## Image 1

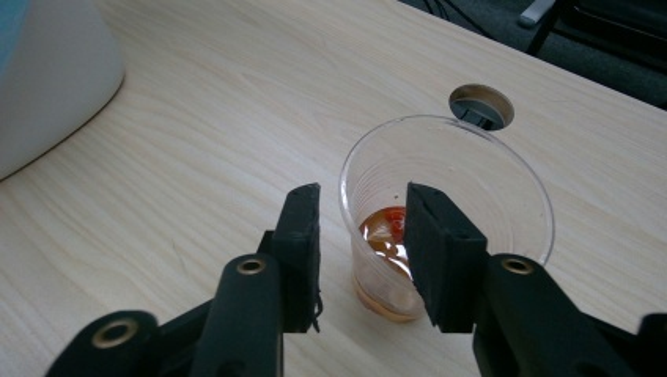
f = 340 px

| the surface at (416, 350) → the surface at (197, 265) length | 12.8 centimetres |
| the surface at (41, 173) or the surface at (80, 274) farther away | the surface at (41, 173) |
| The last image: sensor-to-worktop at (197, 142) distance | 24.1 centimetres |
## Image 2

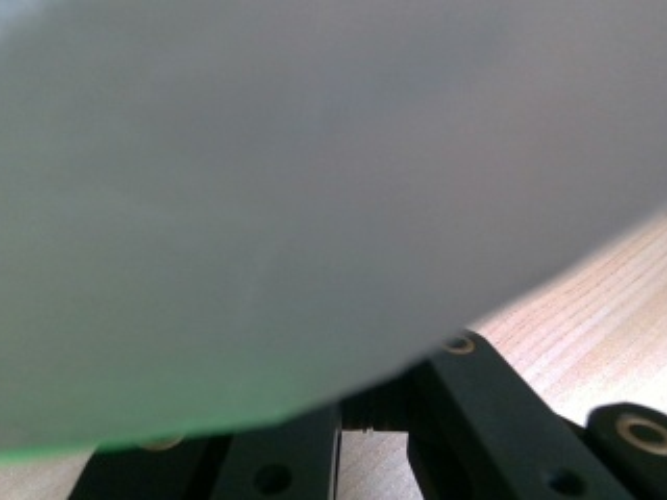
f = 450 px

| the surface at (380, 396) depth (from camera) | 7.6 centimetres |
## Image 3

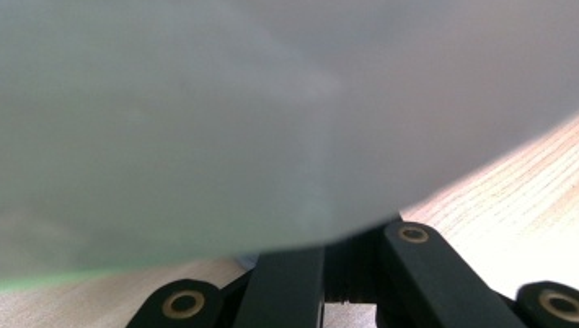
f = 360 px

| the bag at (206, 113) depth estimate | 12.8 centimetres |
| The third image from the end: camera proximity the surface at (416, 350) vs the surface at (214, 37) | the surface at (416, 350) |
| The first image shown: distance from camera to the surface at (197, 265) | 19.6 centimetres |
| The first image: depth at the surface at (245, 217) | 21.2 centimetres |
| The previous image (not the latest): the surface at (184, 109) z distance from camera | 13.2 centimetres |
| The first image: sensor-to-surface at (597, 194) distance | 22.6 centimetres |
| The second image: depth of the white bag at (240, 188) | 11.9 centimetres |
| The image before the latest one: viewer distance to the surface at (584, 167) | 14.9 centimetres |
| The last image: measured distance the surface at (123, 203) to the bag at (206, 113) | 4.2 centimetres |
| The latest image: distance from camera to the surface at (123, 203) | 10.2 centimetres |
